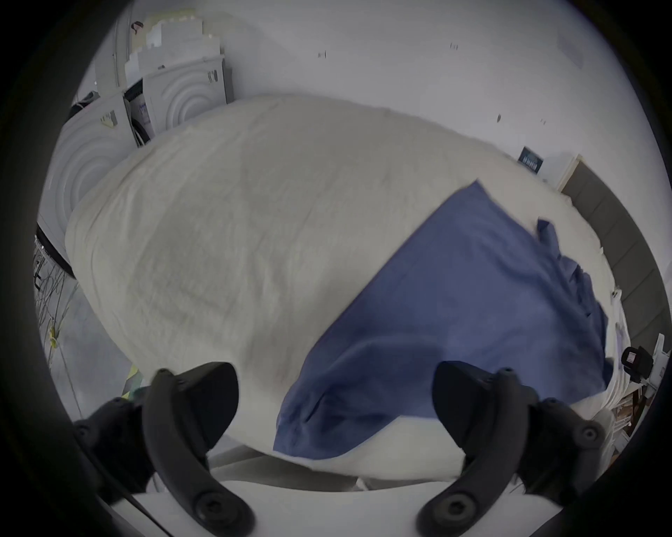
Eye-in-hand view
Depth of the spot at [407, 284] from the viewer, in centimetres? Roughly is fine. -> approximately 19cm
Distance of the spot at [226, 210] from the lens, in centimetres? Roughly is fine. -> approximately 23cm
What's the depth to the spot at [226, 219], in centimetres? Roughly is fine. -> approximately 22cm
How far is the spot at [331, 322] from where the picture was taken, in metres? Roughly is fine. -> approximately 0.16m
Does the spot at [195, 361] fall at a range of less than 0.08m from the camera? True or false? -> false
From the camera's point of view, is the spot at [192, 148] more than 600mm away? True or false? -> false
